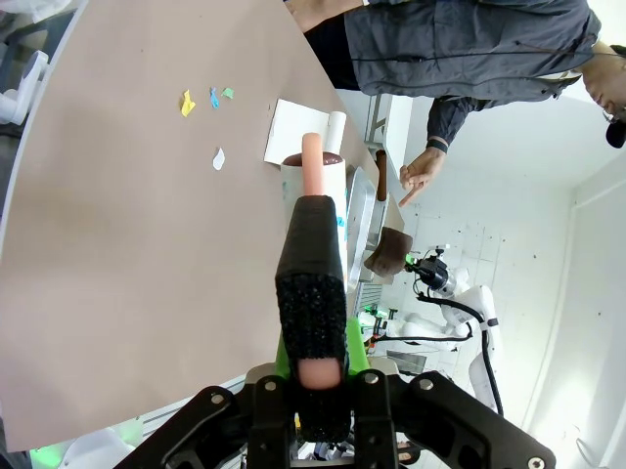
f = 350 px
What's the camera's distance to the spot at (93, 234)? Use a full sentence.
By my estimate, the spot at (93, 234) is 26.4 centimetres from the camera.
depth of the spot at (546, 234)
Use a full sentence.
The depth of the spot at (546, 234) is 350.1 centimetres.
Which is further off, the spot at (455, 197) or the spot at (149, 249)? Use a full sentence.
Comparing the spot at (455, 197) with the spot at (149, 249), the object at greater depth is the spot at (455, 197).
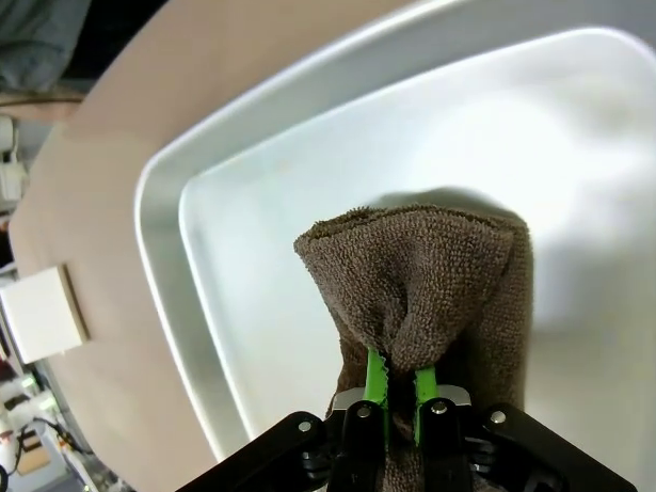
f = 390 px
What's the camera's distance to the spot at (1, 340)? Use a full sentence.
By my estimate, the spot at (1, 340) is 147.4 centimetres from the camera.
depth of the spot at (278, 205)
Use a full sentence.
The depth of the spot at (278, 205) is 18.7 centimetres.
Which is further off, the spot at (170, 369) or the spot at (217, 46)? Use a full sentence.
Comparing the spot at (170, 369) with the spot at (217, 46), the object at greater depth is the spot at (170, 369).
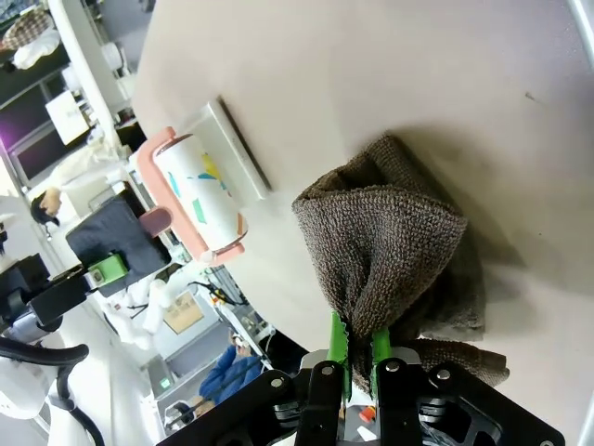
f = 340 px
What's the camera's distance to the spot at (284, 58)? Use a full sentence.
By my estimate, the spot at (284, 58) is 19.3 centimetres from the camera.
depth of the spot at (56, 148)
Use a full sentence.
The depth of the spot at (56, 148) is 444.2 centimetres.
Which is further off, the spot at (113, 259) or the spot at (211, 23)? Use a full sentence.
Comparing the spot at (113, 259) with the spot at (211, 23), the object at greater depth is the spot at (113, 259).
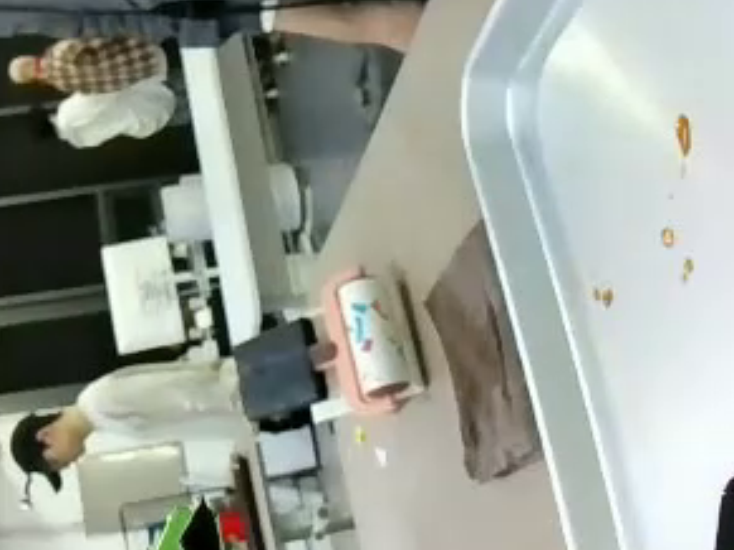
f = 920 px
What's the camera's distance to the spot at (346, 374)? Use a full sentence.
By my estimate, the spot at (346, 374) is 82.6 centimetres from the camera.
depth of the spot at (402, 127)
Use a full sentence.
The depth of the spot at (402, 127) is 77.2 centimetres.
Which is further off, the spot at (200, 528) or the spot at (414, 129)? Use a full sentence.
Comparing the spot at (200, 528) with the spot at (414, 129), the object at greater depth is the spot at (414, 129).
